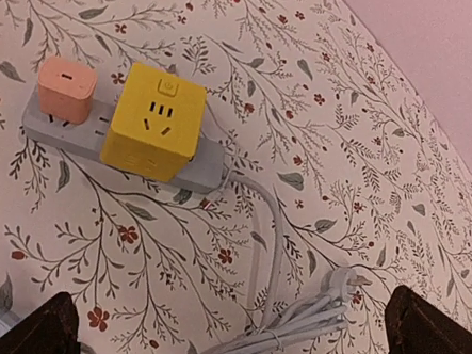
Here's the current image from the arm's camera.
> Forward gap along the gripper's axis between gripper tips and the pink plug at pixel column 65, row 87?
16.3 cm ahead.
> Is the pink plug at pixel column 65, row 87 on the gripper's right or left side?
Easy: left.
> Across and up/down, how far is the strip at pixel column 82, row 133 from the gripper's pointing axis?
The gripper should go 11.4 cm left and 3.0 cm down.
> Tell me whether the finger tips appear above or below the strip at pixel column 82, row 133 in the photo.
In the photo, the finger tips are below the strip at pixel column 82, row 133.
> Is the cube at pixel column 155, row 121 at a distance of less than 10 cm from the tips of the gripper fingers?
No.
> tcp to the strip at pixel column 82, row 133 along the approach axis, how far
18.2 cm in the pointing direction.
